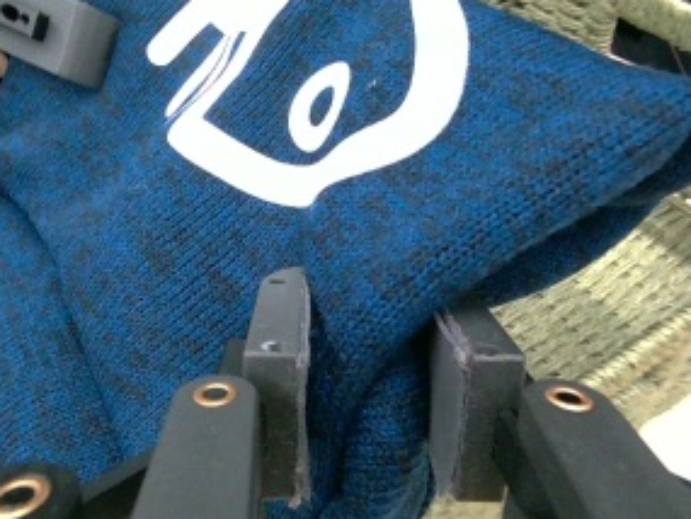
Determine whether the fabric seen at <158, 246> is located at a distance greater than 27 cm from the camera. Write 1 for yes and 0 for no.
0

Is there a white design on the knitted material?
Yes, a white design is visible on the knitted material.

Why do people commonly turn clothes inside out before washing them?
People commonly do so to help protect the outer surface, including its colours and prints, from fading and wear.

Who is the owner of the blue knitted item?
The photo does not indicate who owns the blue knitted item.

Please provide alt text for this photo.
A robotic gripper with dark jaws is positioned around a fold of blue knitted fabric bearing a white graphic, with a woven surface behind it.

Which object lies further away from the lens, the point at <556, 355> or the point at <20, 323>?
point at <556, 355>

